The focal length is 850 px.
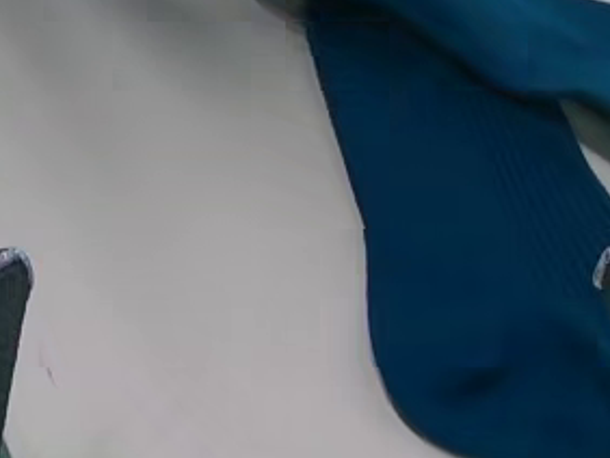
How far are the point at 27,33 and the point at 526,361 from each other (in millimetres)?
184

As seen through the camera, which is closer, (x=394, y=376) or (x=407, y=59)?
(x=394, y=376)

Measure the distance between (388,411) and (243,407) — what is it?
3.5 cm

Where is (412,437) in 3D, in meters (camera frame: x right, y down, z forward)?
(0.025, 0.049, 0.203)

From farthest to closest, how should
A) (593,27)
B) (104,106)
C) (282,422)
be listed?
1. (593,27)
2. (104,106)
3. (282,422)

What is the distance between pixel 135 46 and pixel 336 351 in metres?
0.127

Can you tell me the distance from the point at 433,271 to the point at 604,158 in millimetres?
82

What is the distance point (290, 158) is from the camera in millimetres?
255

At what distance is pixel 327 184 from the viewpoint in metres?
0.251

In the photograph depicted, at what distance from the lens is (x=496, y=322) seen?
0.221 m

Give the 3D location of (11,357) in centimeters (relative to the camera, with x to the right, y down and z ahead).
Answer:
(-3.3, 1.5, 9.5)

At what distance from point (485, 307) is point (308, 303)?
4.6 cm

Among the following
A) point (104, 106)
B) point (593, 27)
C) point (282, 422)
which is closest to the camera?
point (282, 422)

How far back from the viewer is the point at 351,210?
246 mm

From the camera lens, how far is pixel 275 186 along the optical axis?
24.7 cm

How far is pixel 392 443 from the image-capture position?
7.89 inches

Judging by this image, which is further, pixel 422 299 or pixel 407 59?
pixel 407 59

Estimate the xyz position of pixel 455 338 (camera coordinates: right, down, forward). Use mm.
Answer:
(37, 27, 217)

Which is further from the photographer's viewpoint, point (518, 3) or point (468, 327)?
point (518, 3)

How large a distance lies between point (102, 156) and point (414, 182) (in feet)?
0.301

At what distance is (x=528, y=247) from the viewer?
0.243 meters

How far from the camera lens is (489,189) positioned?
9.98 inches

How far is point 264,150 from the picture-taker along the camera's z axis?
0.839ft
